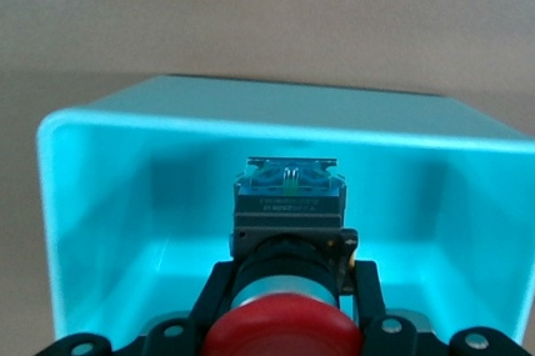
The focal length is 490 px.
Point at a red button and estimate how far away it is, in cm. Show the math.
Pixel: (281, 347)
Edges: (204, 347), (360, 347)
Size in pixels = 360 - 204 = 156 px
Actual size ≈ 3.6 cm
Depth = focal length · actual size / size in pixels = 490 · 3.6 / 156 = 11.3 cm
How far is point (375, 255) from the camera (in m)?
0.231
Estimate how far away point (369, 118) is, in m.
0.168
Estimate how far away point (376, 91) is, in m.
0.204
